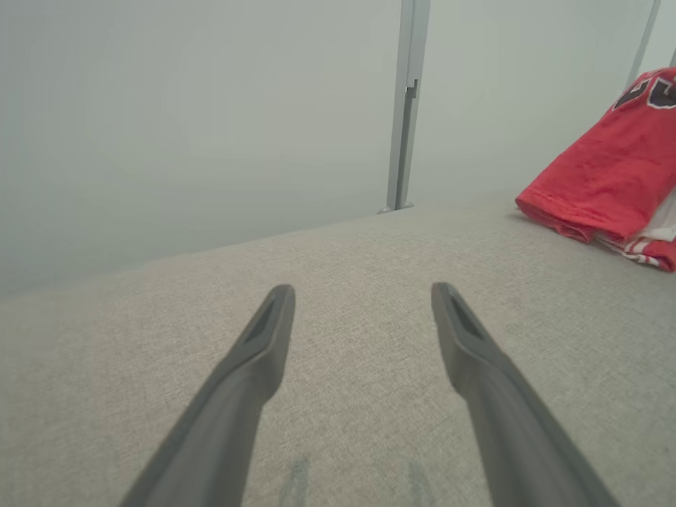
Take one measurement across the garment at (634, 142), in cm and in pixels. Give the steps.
Actual size: about 17.8 cm
Opposite edges: (597, 239), (663, 68)
Apparent size = sqrt((663 - 597)^2 + (239 - 68)^2) = 183 px
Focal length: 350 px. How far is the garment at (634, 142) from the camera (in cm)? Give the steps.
Distance from the camera = focal length * actual size / apparent size = 350 * 17.8 / 183 = 34.0 cm
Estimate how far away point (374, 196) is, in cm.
77.8
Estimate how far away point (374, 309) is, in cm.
23.7
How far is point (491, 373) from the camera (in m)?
0.07
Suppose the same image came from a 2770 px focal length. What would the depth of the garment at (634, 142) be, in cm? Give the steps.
Distance from the camera = focal length * actual size / apparent size = 2770 * 17.8 / 183 = 269.4 cm
